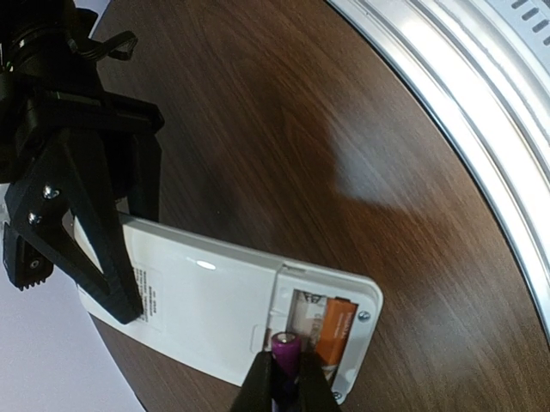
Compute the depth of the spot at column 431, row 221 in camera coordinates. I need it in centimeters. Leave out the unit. 18.3
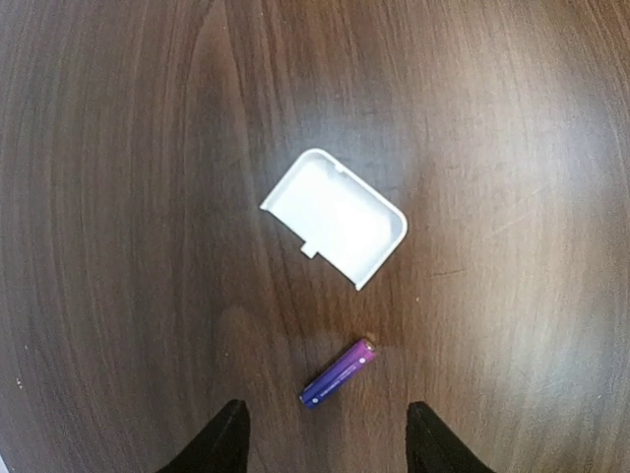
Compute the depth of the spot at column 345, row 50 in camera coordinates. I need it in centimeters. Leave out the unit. 14.1
